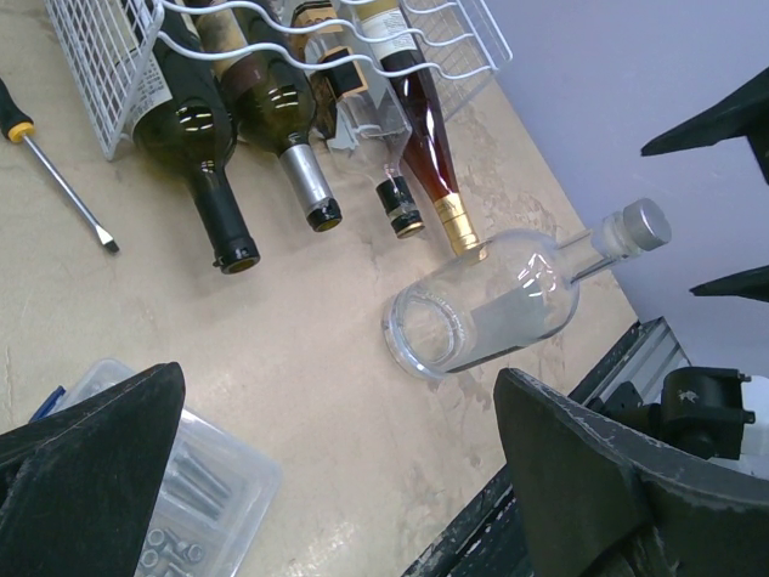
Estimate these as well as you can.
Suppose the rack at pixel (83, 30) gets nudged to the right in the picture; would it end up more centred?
yes
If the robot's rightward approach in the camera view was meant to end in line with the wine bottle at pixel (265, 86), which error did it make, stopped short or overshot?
overshot
